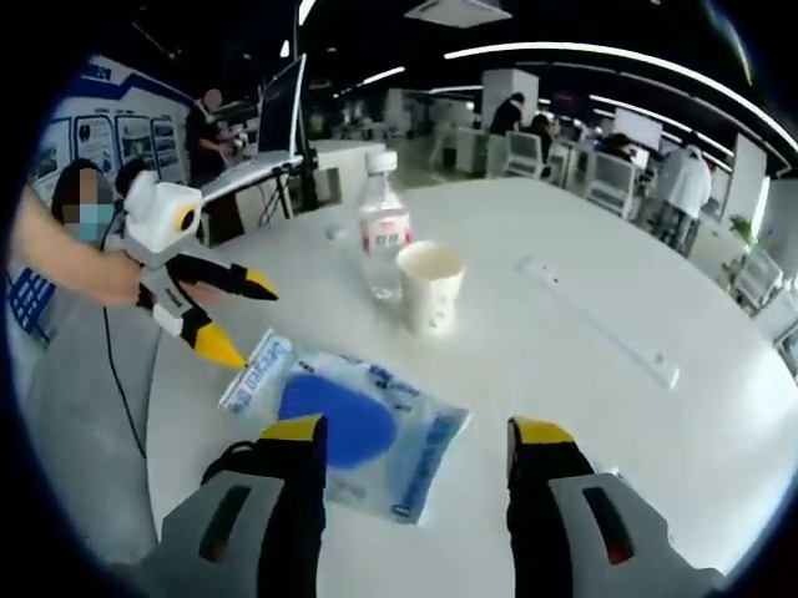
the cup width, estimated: 0.055 meters.
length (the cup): 0.099 meters.
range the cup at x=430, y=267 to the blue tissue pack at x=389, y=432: 0.162 meters.
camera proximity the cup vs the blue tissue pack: The blue tissue pack.
